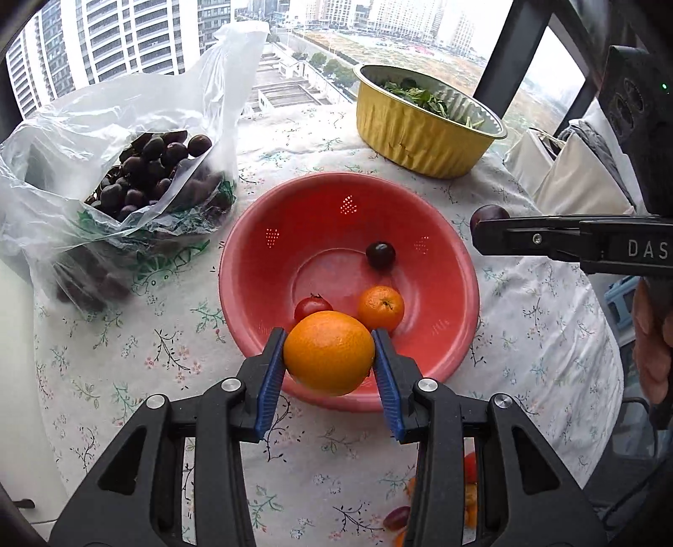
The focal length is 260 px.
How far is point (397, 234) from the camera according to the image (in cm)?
24.4

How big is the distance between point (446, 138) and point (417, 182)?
76 millimetres

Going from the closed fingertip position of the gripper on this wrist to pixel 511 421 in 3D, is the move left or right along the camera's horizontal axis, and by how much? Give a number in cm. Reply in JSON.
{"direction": "right", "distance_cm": 5.4}

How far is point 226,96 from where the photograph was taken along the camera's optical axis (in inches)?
7.80

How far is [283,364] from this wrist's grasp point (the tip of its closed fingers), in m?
0.033

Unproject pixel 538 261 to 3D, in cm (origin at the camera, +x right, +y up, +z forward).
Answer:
(30.6, 1.1, 28.8)

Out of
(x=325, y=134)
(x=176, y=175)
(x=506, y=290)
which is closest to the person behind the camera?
(x=176, y=175)

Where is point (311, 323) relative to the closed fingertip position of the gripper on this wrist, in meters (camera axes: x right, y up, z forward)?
(-0.007, 0.012, -0.024)

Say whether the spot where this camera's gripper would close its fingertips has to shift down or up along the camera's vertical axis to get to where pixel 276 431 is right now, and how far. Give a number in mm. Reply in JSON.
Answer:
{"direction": "down", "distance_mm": 88}

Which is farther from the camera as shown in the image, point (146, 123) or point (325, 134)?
point (325, 134)

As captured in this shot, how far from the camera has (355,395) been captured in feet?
0.457

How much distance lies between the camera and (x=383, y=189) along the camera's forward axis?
8.99 inches

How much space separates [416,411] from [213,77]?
0.299 m

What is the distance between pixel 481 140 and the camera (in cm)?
25.8

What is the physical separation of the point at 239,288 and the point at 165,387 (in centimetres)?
11.3

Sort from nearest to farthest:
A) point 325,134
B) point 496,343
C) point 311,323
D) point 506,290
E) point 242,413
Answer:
point 242,413, point 311,323, point 496,343, point 506,290, point 325,134

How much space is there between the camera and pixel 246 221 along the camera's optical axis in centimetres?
18.8

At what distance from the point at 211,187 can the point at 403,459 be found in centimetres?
30.4

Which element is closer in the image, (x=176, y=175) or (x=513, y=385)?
(x=176, y=175)

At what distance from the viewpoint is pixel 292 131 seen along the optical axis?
34.3cm

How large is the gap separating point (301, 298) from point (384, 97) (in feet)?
0.827

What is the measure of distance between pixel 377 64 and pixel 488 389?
1.606ft

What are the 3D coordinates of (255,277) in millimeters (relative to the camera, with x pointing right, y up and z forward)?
(-55, -6, 191)

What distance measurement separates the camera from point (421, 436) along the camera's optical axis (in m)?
0.065

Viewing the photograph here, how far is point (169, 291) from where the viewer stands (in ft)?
0.682

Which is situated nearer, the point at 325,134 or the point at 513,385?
the point at 513,385

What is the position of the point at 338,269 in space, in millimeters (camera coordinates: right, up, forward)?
(9, 0, 241)
